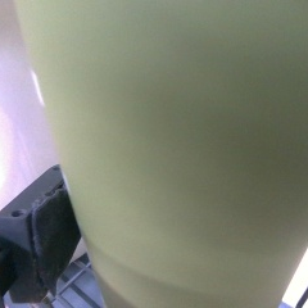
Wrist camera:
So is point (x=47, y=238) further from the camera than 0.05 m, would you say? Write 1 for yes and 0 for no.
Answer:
1
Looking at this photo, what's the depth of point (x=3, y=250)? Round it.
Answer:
0.07 m.
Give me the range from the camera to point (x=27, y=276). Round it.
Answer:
0.07 m.
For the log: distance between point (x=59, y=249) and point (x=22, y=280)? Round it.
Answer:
0.01 m.
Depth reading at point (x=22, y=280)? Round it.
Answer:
0.07 m.
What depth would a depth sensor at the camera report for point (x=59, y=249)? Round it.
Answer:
0.08 m.
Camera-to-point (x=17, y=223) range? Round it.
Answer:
0.06 m.
